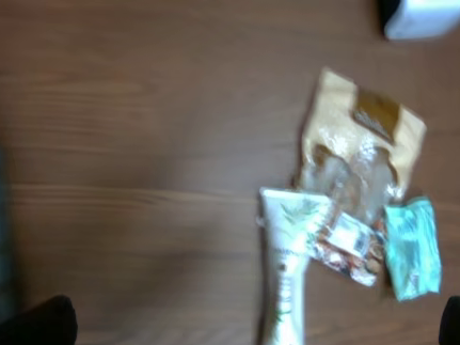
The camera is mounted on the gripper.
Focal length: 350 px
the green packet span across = 6.1cm
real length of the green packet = 11.7cm
